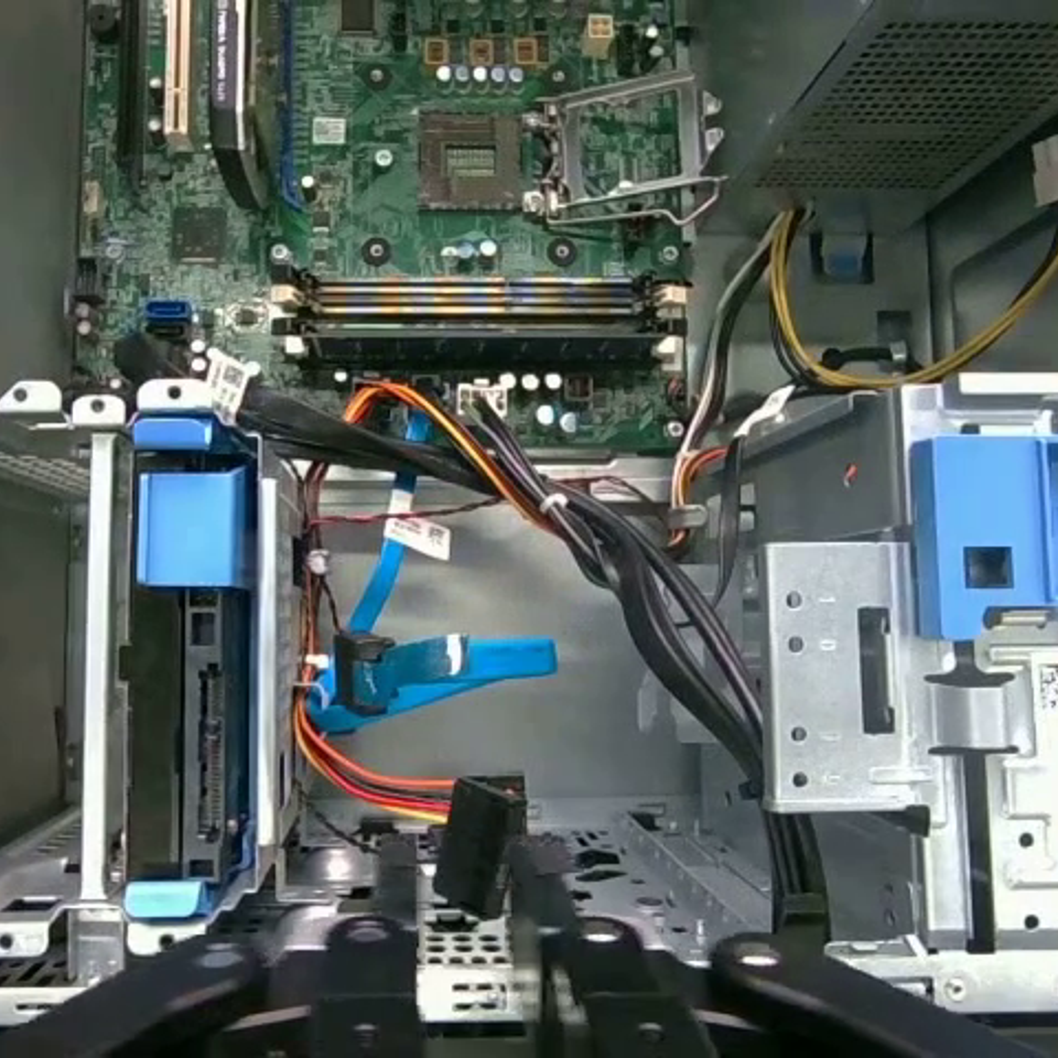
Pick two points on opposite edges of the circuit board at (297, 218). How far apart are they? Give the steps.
Physical size ≈ 23.8 cm
Edges: (83, 214), (673, 226)
Size in pixels = sqrt((673 - 83)^2 + (226 - 214)^2) = 590 px
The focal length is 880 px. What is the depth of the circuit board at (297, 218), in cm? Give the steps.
Depth = focal length * physical size / size in pixels = 880 * 23.8 / 590 = 35.5 cm
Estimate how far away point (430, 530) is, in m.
0.301
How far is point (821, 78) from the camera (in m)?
0.259
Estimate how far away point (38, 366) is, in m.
0.306
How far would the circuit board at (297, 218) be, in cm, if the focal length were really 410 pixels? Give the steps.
Depth = focal length * physical size / size in pixels = 410 * 23.8 / 590 = 16.5 cm
